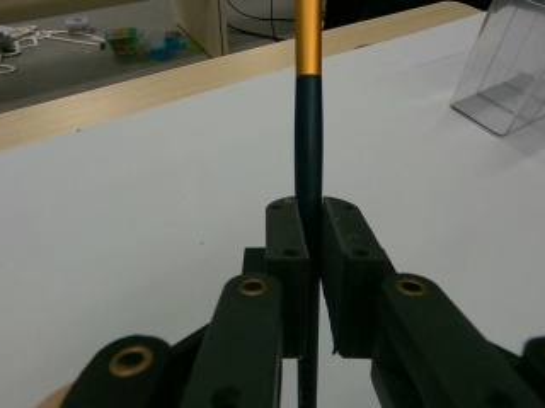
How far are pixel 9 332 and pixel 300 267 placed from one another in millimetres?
191

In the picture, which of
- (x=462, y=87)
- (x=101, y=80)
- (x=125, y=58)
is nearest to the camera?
(x=462, y=87)

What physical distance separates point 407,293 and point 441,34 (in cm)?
48.5

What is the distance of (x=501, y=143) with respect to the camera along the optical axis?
30.5 cm

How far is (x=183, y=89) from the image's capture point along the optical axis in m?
0.38

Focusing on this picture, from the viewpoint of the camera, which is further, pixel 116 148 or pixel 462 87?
pixel 462 87

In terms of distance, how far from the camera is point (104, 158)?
0.28 meters

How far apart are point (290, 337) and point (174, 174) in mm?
216

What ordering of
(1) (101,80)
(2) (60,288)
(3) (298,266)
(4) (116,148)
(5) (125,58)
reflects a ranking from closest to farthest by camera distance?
(3) (298,266), (2) (60,288), (4) (116,148), (1) (101,80), (5) (125,58)

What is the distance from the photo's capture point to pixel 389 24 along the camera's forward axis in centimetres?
49.3

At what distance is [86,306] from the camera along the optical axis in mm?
199

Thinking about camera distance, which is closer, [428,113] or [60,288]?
[60,288]

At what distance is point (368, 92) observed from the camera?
35.5cm

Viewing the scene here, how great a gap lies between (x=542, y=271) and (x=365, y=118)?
17.8 cm

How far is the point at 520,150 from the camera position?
300 mm

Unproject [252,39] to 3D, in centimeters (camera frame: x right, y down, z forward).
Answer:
(-9.6, -82.0, 184.0)

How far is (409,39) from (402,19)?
0.09 meters

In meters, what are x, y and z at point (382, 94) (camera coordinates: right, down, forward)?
(0.106, -0.106, 0.354)

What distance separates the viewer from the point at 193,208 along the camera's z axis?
0.25 metres

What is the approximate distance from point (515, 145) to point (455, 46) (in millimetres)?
184

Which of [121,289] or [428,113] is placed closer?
[121,289]

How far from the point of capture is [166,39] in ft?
5.70

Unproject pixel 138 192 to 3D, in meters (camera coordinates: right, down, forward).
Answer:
(-0.093, -0.008, 0.258)
